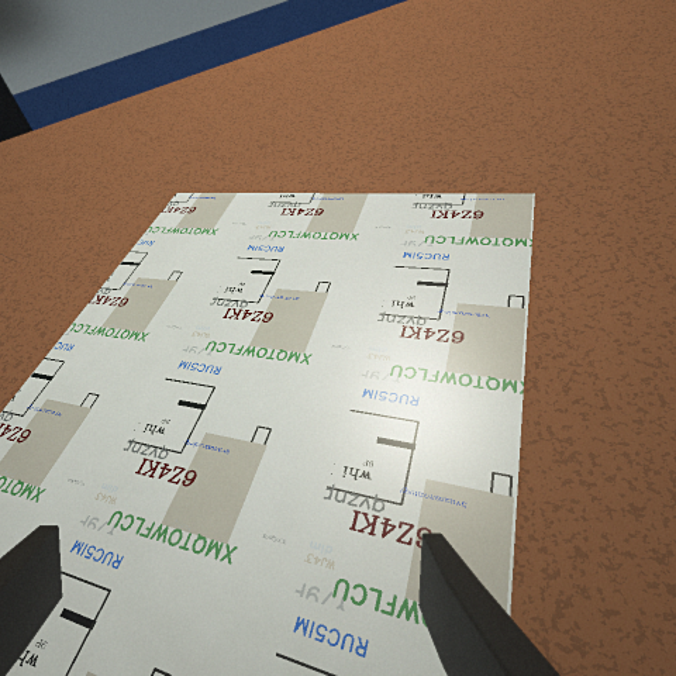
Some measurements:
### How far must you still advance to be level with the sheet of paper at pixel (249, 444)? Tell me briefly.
79 mm or so.

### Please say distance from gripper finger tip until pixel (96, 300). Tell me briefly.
approx 195 mm

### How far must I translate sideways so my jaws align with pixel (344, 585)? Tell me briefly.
It's 27 mm right.

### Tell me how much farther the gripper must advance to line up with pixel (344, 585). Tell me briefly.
Still 36 mm.

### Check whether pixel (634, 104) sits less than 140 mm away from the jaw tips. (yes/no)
No.

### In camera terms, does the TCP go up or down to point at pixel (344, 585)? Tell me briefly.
Head down to aim at pixel (344, 585).

